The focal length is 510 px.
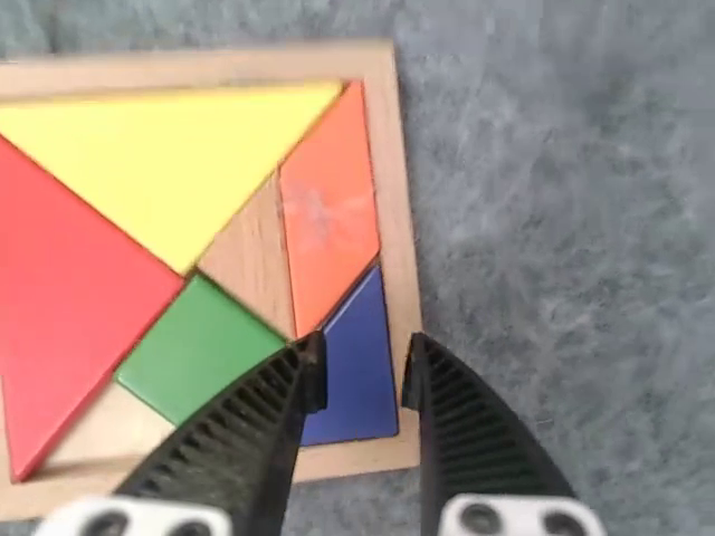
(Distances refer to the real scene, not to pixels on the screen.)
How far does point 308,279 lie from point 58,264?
0.07 metres

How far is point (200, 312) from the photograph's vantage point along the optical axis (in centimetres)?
14.2

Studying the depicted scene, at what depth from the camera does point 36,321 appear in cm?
13.8

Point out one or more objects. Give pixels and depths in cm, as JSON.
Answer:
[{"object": "green square", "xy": [197, 352], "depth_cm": 14.2}, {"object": "orange parallelogram", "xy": [331, 218], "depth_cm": 14.7}, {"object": "red triangle", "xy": [63, 296], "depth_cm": 13.9}, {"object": "dark blue triangle", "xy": [360, 385], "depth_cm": 14.8}, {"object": "yellow triangle", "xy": [169, 151], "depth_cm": 14.3}]

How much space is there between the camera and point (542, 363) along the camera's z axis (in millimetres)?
153

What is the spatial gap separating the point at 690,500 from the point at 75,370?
7.32 inches

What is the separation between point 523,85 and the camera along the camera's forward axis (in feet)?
0.51

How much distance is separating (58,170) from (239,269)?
0.182 feet

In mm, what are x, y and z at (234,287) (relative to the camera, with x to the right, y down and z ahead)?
(-34, 7, 144)

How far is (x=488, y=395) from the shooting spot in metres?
0.10

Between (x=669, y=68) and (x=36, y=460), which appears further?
(x=669, y=68)

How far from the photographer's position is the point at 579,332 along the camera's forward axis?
0.507 ft

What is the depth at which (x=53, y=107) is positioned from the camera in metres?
0.14

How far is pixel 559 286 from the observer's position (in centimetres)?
15.5

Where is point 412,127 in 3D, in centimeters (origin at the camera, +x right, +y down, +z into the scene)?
(1.8, -4.1, 15.3)

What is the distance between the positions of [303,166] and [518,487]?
100 mm
